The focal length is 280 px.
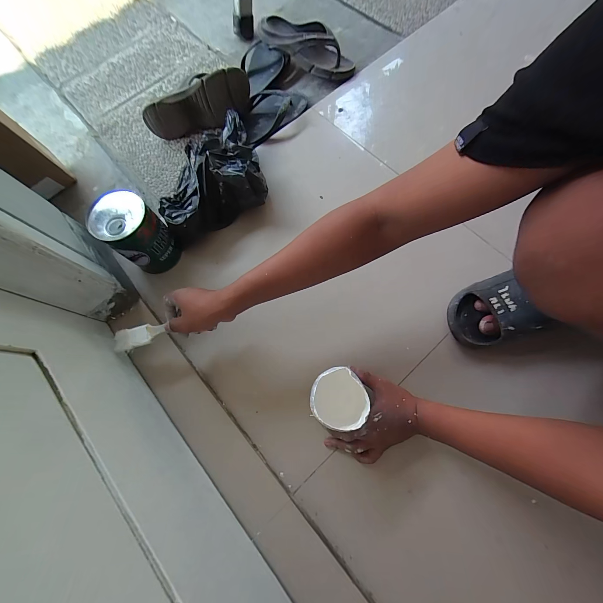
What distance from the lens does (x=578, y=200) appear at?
0.579 feet

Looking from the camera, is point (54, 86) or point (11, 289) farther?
point (54, 86)

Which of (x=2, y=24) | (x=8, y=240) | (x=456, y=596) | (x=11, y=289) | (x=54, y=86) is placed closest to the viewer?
(x=8, y=240)

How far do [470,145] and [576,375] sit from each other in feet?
1.516

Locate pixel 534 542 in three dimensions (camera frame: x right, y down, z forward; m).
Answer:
(0.356, 0.368, 0.425)

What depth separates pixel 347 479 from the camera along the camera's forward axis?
464mm

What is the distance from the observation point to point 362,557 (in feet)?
1.396

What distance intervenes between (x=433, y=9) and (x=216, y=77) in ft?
2.320

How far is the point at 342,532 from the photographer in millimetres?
437

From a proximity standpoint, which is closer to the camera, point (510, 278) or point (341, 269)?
point (341, 269)

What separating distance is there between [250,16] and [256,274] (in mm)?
831

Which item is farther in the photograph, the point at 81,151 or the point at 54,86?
the point at 54,86

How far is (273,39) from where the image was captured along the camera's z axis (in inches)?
27.05

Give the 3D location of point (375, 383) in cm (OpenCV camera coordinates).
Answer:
(12.0, 13.3, 45.6)

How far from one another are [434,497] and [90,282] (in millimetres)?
654

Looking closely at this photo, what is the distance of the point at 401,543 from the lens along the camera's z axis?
432 mm

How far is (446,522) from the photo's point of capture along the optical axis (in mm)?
438

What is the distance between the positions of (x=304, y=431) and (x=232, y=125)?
0.642 meters

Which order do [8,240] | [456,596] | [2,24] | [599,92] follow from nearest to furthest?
1. [599,92]
2. [8,240]
3. [456,596]
4. [2,24]

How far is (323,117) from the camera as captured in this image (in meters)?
0.689

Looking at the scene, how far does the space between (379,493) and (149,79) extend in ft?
3.710

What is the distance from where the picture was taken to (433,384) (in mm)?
538

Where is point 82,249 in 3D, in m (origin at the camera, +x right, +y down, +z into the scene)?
(-0.375, -0.089, 0.477)
